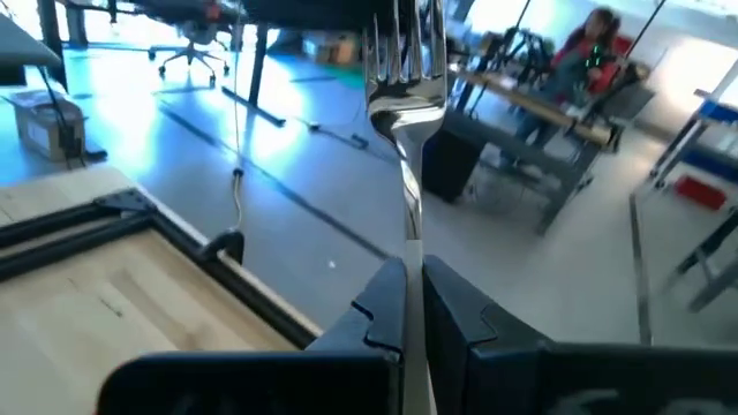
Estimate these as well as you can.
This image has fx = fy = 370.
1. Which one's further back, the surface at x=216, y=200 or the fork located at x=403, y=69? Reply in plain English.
Probably the surface at x=216, y=200.
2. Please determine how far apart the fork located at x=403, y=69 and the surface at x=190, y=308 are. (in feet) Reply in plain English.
Somewhere around 1.5ft.
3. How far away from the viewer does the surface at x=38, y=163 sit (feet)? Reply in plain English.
The depth is 6.3ft.
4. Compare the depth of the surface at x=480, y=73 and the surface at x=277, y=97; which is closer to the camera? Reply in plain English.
The surface at x=480, y=73, I think.
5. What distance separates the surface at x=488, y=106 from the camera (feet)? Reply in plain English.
The camera is 11.3ft from the surface at x=488, y=106.
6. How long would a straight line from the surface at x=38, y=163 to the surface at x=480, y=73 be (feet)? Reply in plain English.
~9.5ft
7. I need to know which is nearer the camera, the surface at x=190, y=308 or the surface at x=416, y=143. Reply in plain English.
The surface at x=416, y=143.
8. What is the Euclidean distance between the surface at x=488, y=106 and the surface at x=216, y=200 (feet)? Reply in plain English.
Somewhere around 8.3ft.
